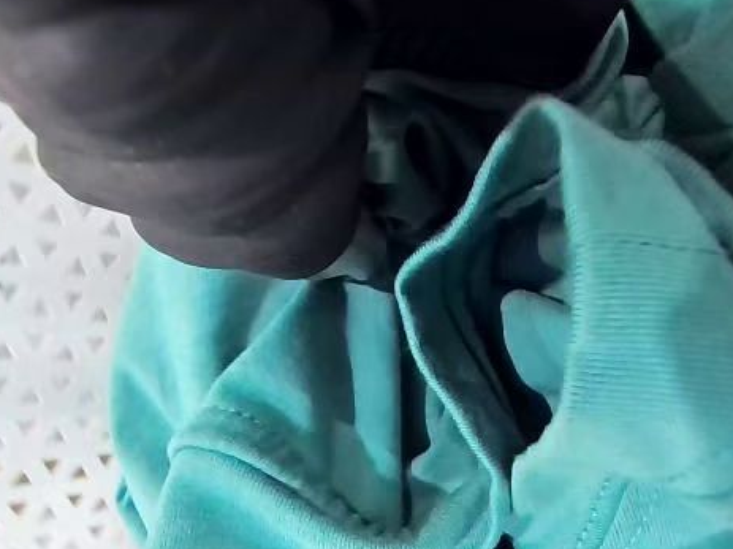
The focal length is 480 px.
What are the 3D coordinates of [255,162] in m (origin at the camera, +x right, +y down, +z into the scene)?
(-0.014, -0.014, 0.062)

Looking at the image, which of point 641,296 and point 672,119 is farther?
point 672,119

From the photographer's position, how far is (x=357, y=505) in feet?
0.308

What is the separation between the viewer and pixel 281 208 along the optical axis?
0.229 ft

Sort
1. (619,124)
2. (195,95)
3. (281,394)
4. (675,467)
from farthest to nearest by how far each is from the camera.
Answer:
(619,124)
(281,394)
(675,467)
(195,95)

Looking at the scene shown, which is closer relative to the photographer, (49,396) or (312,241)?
(312,241)

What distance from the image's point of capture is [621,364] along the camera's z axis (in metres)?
0.070

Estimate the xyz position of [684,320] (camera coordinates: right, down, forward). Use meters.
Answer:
(0.046, 0.007, 0.071)

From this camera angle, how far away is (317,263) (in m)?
0.088

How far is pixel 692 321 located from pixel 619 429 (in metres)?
0.019

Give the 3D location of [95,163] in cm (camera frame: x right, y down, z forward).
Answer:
(-3.4, -1.4, 6.2)

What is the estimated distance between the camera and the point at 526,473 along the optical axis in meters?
0.082

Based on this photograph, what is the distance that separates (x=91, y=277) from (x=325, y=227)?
8.3 centimetres

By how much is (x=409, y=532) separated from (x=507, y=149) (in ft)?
0.241

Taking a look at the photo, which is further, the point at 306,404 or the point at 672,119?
the point at 672,119

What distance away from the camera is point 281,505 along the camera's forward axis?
91mm

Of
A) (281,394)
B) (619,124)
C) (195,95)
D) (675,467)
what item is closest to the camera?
(195,95)

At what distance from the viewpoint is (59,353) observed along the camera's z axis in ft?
0.409

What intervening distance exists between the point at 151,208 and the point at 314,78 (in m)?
0.030

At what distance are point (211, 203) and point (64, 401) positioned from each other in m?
0.098

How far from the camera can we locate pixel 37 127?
5.7cm

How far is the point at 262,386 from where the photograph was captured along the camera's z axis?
9.5 centimetres
